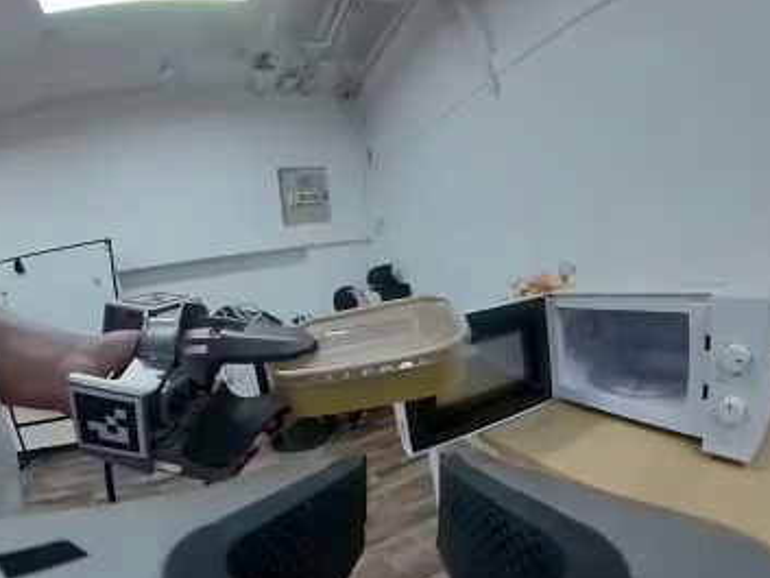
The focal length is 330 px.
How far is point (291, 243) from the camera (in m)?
2.65
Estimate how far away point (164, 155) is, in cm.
216.6
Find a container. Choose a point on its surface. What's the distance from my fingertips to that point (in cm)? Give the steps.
Where the fingertips would meet: pixel (382, 447), depth: about 10.7 cm
Container: pixel (341, 380), depth: about 21.1 cm
Forward = object depth - fingertip depth = 21.1 - 10.7 = 10.4 cm
Right of the fingertips: about -3.4 cm
Down from the fingertips: about 0.5 cm
Straight-line distance = sqrt(forward^2 + right^2 + down^2) = sqrt(10.4^2 + (-3.4)^2 + 0.5^2) = 11.0 cm
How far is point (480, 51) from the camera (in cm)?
158.4
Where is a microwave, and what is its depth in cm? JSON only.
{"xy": [675, 352], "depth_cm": 53.3}
